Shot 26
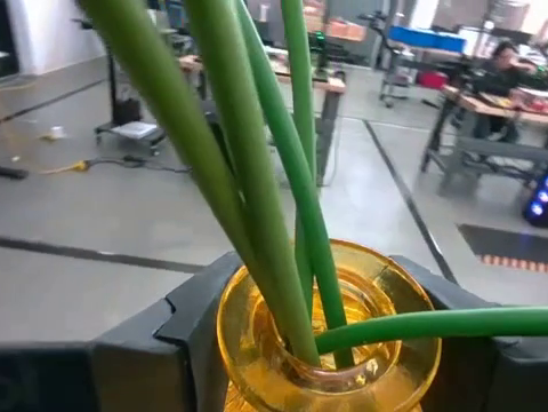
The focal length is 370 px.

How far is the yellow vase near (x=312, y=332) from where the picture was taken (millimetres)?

78

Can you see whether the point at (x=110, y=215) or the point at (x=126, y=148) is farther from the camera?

point at (x=126, y=148)

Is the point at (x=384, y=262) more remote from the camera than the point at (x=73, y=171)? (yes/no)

no

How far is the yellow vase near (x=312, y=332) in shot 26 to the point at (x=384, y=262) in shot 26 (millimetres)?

27

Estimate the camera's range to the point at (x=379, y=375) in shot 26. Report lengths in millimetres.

74

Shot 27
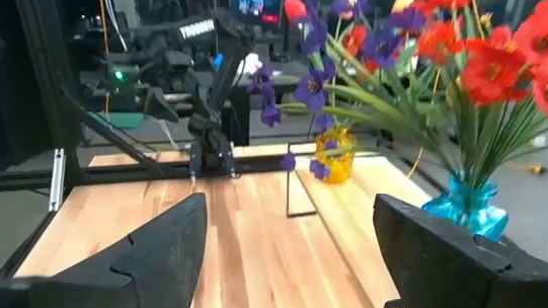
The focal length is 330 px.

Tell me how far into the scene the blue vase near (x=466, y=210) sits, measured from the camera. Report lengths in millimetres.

348

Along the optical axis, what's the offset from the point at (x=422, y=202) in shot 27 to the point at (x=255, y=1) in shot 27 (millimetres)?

864

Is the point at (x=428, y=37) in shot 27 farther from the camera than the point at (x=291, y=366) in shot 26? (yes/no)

yes

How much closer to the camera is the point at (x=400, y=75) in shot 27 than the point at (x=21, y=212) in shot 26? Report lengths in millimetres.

2000

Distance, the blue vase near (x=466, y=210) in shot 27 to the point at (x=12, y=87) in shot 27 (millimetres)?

3098

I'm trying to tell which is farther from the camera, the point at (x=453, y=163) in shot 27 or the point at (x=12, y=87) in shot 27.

point at (x=12, y=87) in shot 27

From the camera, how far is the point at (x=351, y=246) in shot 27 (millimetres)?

441

